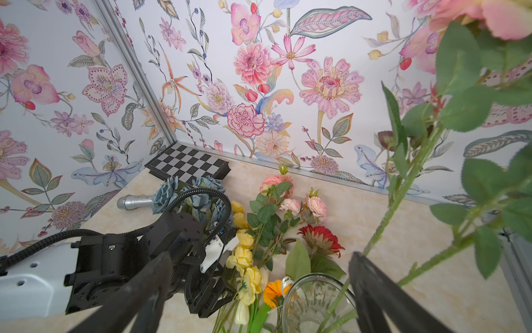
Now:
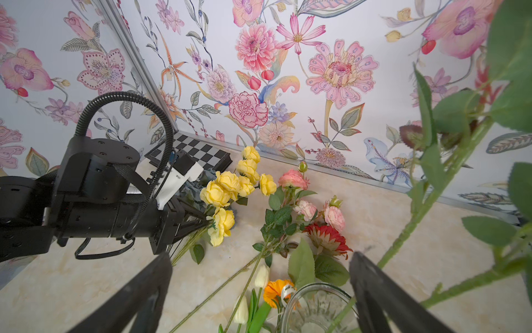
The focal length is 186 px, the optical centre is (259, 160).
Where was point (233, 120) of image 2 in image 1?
[231, 131]
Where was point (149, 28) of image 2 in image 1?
[152, 46]
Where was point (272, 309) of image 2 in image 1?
[272, 310]
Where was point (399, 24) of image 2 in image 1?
[379, 44]
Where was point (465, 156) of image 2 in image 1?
[426, 154]
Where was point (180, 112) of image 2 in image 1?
[180, 123]
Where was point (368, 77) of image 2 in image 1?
[355, 90]
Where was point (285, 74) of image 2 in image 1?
[280, 87]
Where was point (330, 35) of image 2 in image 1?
[319, 53]
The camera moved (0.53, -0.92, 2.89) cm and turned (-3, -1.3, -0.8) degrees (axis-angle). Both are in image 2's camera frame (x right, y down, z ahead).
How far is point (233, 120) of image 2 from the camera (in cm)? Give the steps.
Match in image 1: (231, 131)
Lens distortion: small
With the camera's turn undone = (231, 131) rotated by (3, 1.3, 0.8) degrees = (236, 121)
Shift in x = 236 − 233 = 3 px, too small to triangulate
Estimated depth ≈ 69.2 cm
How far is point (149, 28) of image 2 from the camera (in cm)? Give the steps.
Match in image 1: (152, 46)
Lens distortion: small, but non-square pixels can throw off triangulation
Estimated depth ≈ 60.5 cm
